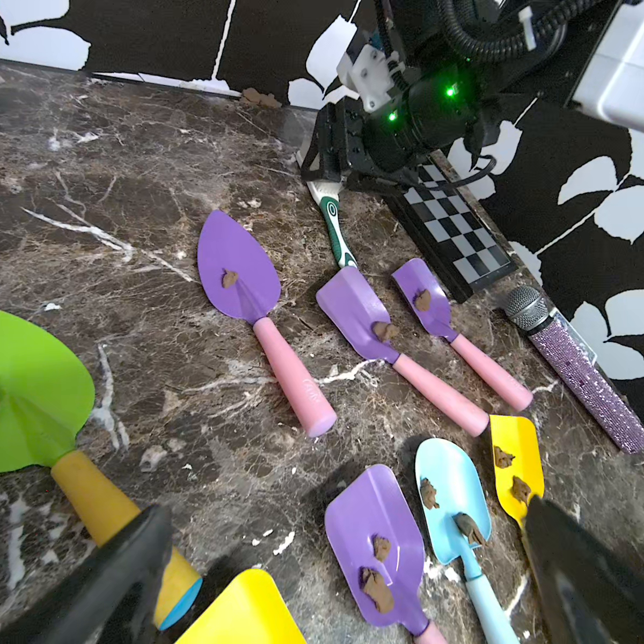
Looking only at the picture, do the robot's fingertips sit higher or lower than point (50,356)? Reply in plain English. The robot's fingertips are lower in the picture.
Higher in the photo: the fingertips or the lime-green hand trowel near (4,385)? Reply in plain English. In the photo, the lime-green hand trowel near (4,385) appears higher than the fingertips.
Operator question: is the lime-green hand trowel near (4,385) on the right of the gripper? no
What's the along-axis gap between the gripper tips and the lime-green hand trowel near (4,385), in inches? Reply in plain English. The lime-green hand trowel near (4,385) is 4.4 inches ahead.
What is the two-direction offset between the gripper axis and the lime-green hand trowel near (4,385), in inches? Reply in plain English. In gripper coordinates, pointing the fingers straight at the lime-green hand trowel near (4,385) calls for a shift of 8.0 inches left and 1.8 inches down.
